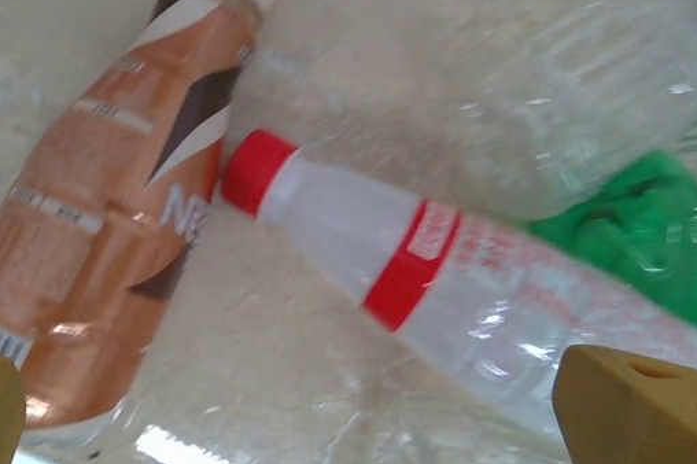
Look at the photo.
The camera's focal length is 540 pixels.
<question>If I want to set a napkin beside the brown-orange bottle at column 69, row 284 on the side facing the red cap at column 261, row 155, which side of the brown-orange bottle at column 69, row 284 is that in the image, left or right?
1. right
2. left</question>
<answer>1</answer>
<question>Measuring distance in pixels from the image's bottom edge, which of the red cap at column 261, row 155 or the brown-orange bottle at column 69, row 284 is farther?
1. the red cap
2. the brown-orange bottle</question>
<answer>1</answer>
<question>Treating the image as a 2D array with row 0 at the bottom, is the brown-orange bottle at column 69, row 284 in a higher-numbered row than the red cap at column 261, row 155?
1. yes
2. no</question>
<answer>2</answer>
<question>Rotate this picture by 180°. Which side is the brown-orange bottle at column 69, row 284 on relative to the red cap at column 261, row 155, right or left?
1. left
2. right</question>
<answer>2</answer>
